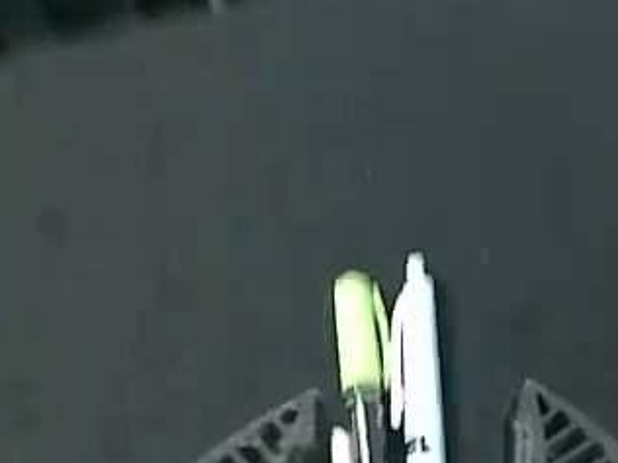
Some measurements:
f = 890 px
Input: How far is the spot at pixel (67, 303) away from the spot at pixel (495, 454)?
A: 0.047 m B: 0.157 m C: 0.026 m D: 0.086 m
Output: B
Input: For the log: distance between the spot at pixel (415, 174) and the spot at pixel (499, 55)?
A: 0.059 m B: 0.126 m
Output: A
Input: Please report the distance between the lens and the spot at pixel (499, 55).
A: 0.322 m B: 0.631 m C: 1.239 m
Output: A
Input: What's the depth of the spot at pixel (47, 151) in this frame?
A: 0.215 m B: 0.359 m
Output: B
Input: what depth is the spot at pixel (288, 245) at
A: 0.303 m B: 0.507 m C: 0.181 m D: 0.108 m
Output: A
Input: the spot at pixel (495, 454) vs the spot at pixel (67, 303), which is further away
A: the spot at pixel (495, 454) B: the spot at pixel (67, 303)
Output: B
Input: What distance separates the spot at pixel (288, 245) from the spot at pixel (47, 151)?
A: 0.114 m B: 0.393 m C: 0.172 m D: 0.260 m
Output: A
